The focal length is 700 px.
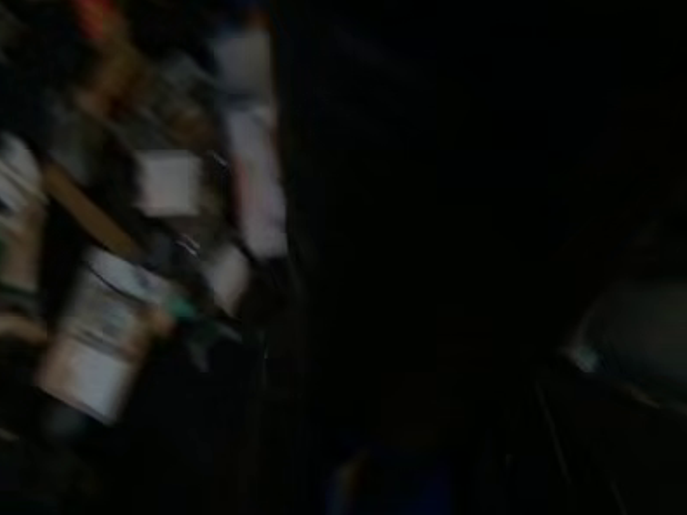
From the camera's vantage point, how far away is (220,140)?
0.76m

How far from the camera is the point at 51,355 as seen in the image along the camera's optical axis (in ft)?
2.42

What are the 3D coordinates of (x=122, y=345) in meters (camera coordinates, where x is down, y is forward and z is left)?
(0.092, 0.723, 0.231)

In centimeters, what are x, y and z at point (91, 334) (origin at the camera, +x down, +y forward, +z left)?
(8.2, 73.0, 26.7)

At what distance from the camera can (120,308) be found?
0.73 metres

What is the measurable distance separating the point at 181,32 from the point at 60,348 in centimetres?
36.8

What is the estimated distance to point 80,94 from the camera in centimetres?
75.8

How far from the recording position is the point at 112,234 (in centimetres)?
73.5

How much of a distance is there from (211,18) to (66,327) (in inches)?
14.80

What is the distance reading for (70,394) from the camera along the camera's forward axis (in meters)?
0.73

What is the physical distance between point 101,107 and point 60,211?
12.3 centimetres

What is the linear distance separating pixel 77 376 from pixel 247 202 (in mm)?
257

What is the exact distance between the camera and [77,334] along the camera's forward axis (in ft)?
2.41

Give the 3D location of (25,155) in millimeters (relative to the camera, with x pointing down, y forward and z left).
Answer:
(-112, 750, 350)

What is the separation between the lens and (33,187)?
29.01 inches

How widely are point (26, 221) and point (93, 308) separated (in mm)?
116

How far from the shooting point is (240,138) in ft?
2.46
